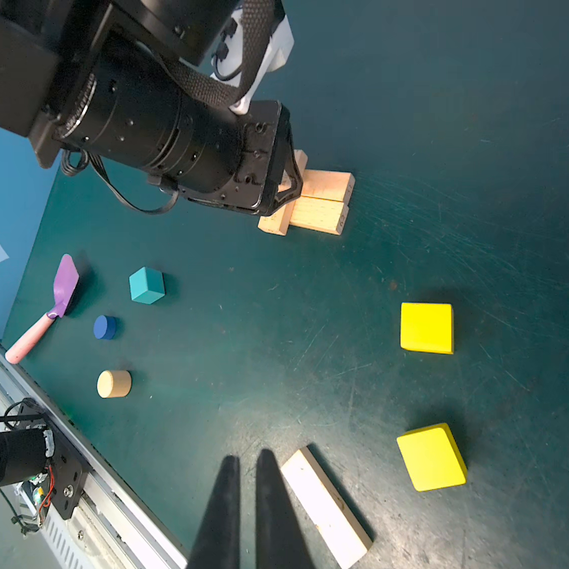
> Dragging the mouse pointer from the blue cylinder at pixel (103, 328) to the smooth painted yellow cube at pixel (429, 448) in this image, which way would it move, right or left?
right
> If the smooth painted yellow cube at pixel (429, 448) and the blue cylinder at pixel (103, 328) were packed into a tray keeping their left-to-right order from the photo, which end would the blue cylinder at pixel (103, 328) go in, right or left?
left
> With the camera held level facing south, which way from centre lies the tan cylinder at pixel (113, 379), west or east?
east
